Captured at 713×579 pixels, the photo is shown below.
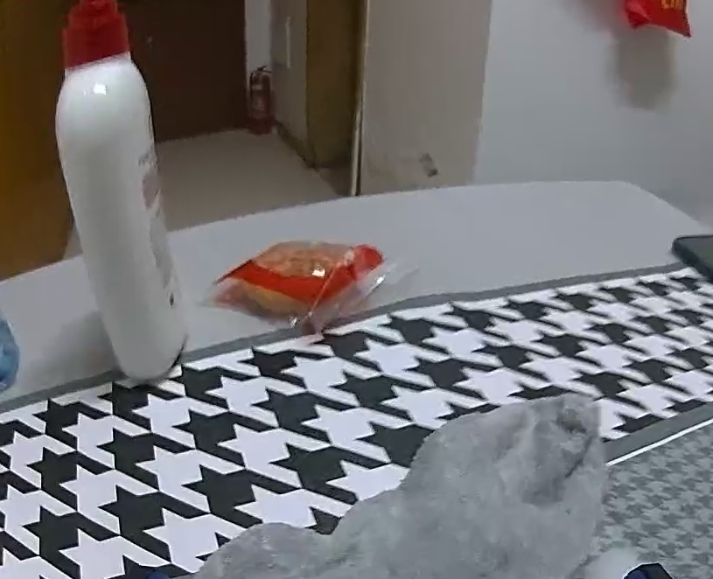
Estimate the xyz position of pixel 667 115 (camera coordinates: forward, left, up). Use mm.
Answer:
(1406, -923, 588)

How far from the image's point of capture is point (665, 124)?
4.651 ft

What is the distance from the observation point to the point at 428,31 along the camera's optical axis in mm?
1420

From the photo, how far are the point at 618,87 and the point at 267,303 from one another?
1407mm

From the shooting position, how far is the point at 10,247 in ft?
4.750

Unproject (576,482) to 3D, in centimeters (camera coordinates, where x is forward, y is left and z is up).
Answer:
(18.2, -8.3, -7.0)

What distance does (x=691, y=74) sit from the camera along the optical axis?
4.420 ft

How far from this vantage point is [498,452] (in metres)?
0.185

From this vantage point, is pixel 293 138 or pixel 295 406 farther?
pixel 293 138

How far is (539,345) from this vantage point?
26.8cm

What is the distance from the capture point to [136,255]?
21.6 cm

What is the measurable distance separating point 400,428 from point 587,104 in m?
1.373

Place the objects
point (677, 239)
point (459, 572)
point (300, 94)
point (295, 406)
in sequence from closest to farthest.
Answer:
point (459, 572) < point (295, 406) < point (677, 239) < point (300, 94)

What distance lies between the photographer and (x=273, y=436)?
0.705 feet

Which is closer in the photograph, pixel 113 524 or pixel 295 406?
pixel 113 524

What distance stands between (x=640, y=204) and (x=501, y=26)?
87.2cm

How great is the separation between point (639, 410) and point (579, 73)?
4.227 feet

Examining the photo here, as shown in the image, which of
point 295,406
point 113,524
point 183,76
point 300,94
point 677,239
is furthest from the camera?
point 183,76

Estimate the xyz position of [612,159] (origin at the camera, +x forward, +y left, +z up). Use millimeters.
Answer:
(1426, -729, 413)

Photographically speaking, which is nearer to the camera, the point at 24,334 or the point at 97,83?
the point at 97,83

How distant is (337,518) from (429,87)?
4.831ft

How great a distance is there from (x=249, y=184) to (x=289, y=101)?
0.724 m

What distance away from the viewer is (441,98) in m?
1.430
